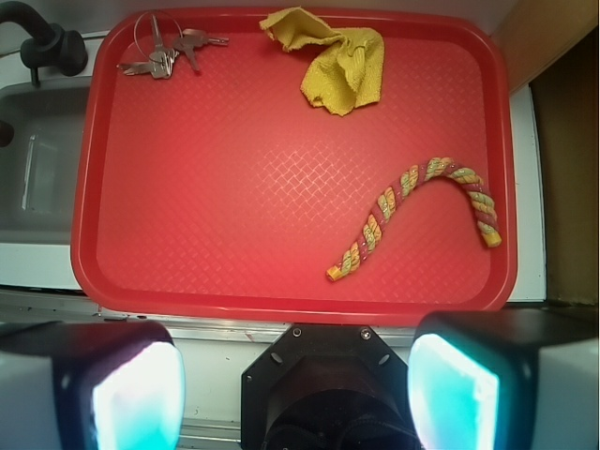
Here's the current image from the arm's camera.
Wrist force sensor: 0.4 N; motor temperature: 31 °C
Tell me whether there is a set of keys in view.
Yes, there is.

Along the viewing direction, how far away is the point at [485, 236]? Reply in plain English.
Depth: 0.301 metres.

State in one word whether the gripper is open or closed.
Open

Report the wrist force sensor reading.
0.4 N

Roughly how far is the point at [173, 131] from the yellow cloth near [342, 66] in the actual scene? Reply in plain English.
0.190 metres

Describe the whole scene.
A red tray with a textured surface holds a bunch of keys, a crumpled yellow cloth and a curved, multicoloured piece of rope. A grey sink with a dark tap is to the left, and a brown surface is on the right. Parts of the gripper, with two glowing pale blue areas, show along the bottom edge.

